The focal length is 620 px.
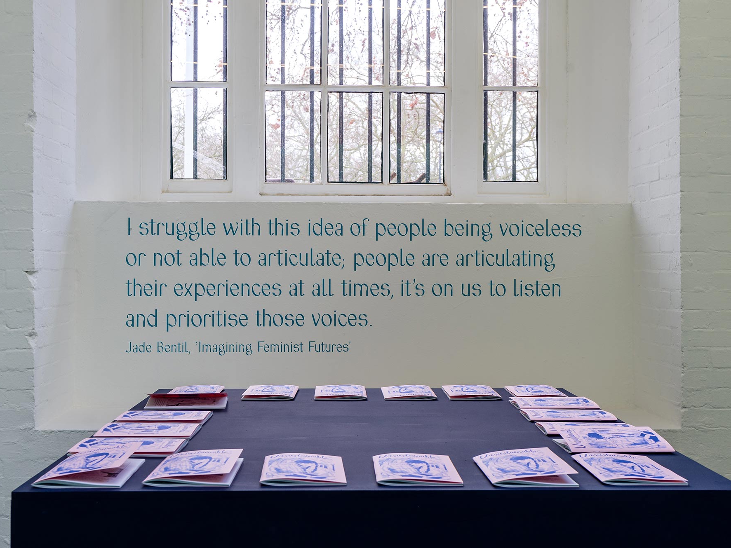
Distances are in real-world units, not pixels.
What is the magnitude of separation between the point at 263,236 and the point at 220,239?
0.65 feet

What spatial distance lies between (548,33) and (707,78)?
910 mm

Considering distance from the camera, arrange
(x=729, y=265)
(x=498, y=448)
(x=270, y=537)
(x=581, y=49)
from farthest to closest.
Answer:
1. (x=581, y=49)
2. (x=729, y=265)
3. (x=498, y=448)
4. (x=270, y=537)

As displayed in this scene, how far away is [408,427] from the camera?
1702mm

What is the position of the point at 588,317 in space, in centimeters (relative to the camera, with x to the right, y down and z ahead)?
(106, 20, 290)

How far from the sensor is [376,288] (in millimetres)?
2890

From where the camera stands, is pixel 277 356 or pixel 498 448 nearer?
pixel 498 448

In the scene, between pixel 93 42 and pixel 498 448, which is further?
pixel 93 42

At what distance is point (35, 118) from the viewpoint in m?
2.58

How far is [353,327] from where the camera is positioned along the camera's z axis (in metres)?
2.89

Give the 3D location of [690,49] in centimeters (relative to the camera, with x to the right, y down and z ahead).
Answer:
(137, -95, 257)

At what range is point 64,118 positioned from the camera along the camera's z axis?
2783mm

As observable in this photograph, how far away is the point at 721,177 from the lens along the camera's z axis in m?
2.56

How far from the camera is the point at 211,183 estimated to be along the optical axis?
3.19 meters

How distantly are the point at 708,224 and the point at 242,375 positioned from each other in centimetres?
216

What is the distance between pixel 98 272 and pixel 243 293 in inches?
26.5

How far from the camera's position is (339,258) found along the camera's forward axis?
9.46 ft

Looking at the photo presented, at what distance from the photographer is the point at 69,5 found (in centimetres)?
281

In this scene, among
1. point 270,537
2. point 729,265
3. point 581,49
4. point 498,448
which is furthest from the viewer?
point 581,49

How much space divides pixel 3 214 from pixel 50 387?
2.47 feet

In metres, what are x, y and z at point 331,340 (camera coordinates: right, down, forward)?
(-0.16, 0.31, 2.89)

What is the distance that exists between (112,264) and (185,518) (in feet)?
6.25

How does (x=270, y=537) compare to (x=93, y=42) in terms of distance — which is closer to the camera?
(x=270, y=537)
